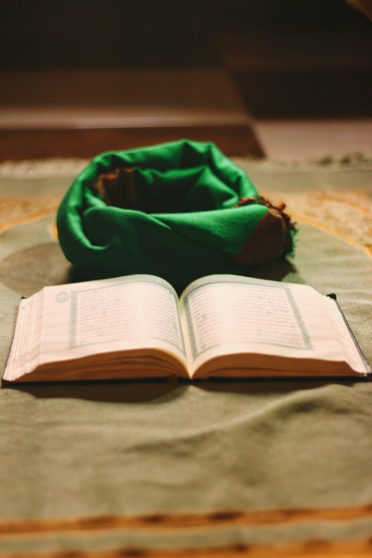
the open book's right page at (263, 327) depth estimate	55.1 cm
